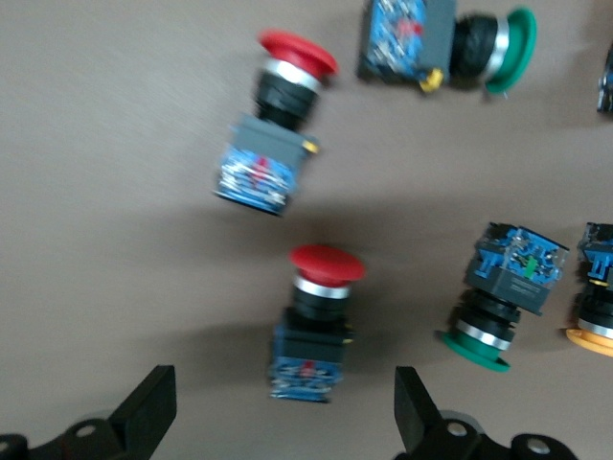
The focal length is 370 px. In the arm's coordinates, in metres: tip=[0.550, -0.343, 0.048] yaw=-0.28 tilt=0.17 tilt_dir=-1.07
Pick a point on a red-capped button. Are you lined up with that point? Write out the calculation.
Red-capped button: pixel (285, 47)
Spot straight below the gripper: (282, 342)
Gap right in the picture ≈ 0.006 m
Gap up in the picture ≈ 0.141 m
Picture right, in the arm's axes = (cos(yaw), sin(yaw)) = (cos(-0.28), sin(-0.28)) = (0.961, -0.276)
Picture up, in the arm's axes = (-sin(yaw), cos(yaw)) = (0.276, 0.961)
Move = gap right × picture right + gap up × picture up = 0.006 × (0.961, -0.276) + 0.141 × (0.276, 0.961) = (0.045, 0.134) m
New position = tip + move = (0.550, -0.343) + (0.045, 0.134) = (0.595, -0.209) m
Length of the move = √(0.045² + 0.134²) = 0.141 m
Lined up (within 0.02 m)? 0.141 ≥ 0.02, so no
